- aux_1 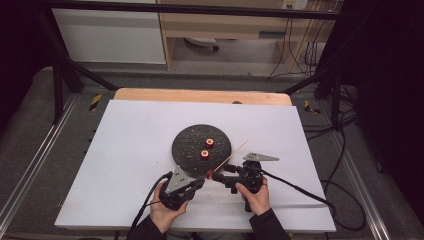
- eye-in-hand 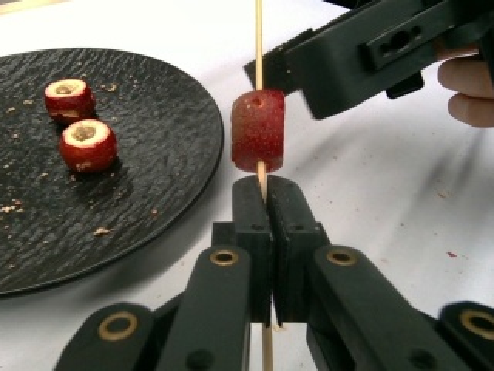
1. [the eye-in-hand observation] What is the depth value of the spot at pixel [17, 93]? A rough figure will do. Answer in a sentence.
Measured from the camera, the spot at pixel [17, 93] is 9 inches away.
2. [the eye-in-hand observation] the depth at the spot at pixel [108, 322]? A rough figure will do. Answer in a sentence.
Along the camera's viewing axis, the spot at pixel [108, 322] is 2 inches out.
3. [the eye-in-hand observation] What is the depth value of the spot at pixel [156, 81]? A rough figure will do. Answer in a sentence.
The camera sees the spot at pixel [156, 81] at a depth of 10 inches.
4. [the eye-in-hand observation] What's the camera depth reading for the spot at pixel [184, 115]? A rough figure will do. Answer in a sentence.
The estimated depth of the spot at pixel [184, 115] from the camera is 9 inches.
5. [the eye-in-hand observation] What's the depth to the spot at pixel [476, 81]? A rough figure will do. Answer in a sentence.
The distance from the camera to the spot at pixel [476, 81] is 6 inches.
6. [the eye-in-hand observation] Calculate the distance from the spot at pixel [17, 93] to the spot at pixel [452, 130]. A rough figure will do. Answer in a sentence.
Measured point to point, the spot at pixel [17, 93] and the spot at pixel [452, 130] are 13 inches apart.
